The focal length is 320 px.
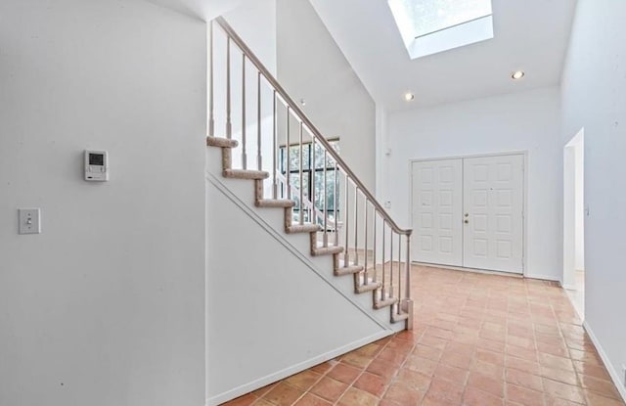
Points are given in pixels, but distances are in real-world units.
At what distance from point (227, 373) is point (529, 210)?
5.10 m

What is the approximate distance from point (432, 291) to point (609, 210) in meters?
2.33

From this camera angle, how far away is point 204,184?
190cm

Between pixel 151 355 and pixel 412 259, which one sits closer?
pixel 151 355

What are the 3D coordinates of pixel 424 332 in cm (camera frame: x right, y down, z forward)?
(106, 123, 308)

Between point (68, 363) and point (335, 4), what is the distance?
514 centimetres

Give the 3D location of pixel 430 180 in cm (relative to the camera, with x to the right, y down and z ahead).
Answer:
(217, -41, 593)

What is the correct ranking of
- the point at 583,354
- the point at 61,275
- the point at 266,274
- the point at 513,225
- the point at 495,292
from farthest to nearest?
the point at 513,225 → the point at 495,292 → the point at 583,354 → the point at 266,274 → the point at 61,275

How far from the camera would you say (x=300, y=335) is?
2.37m

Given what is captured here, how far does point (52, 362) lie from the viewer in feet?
4.84

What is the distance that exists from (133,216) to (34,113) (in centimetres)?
60

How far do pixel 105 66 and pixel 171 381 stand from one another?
5.57 feet

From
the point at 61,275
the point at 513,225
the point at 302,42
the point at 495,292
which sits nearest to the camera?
the point at 61,275

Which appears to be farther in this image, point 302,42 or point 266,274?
point 302,42

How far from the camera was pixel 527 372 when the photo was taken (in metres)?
2.38

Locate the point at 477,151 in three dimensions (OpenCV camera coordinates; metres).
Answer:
(2.78, -0.88, 5.45)

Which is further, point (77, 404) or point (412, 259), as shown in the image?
point (412, 259)

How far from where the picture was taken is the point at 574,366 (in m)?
2.46

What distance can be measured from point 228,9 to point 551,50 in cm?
459

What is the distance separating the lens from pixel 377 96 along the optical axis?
6.10 meters

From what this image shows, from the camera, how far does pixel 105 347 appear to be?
160cm

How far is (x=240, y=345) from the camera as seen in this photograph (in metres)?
2.06

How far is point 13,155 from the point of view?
4.52 ft
